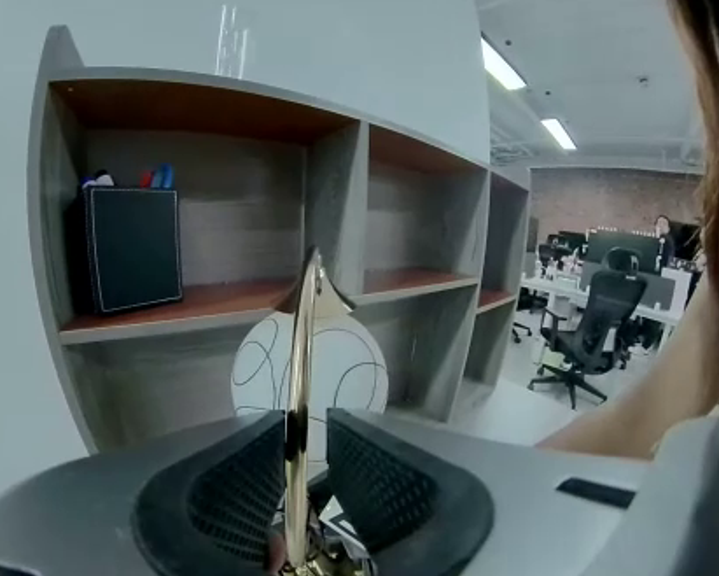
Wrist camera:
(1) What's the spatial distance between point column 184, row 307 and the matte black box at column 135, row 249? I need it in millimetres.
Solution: 68 millimeters.
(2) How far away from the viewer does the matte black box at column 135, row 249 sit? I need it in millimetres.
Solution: 173 millimeters.
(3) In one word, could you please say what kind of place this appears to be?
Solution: Office
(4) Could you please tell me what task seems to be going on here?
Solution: The gripper seems to be handling a shiny gold-coloured object in front of a shelf unit.
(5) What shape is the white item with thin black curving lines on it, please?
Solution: Roughly round
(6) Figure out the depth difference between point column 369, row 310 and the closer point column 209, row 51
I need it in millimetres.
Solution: 255 millimeters.
